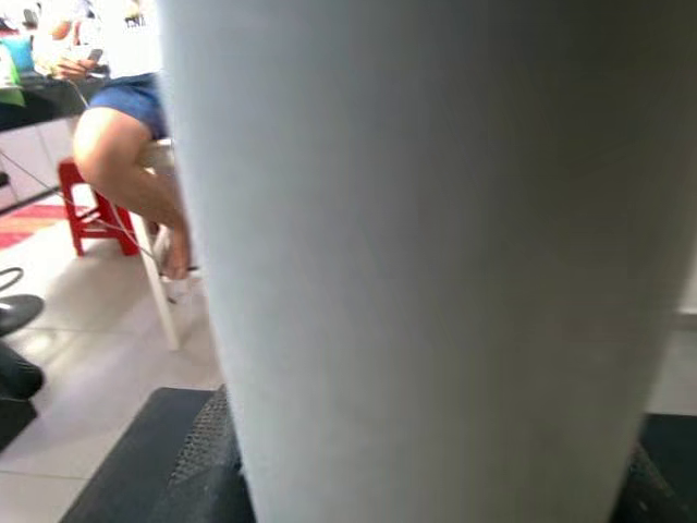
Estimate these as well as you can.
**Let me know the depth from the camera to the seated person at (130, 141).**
976 mm

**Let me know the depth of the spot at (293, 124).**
44 mm

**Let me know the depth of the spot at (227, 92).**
43 mm

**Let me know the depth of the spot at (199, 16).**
42 mm

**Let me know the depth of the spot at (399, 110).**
42 mm

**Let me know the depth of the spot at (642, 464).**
64 mm

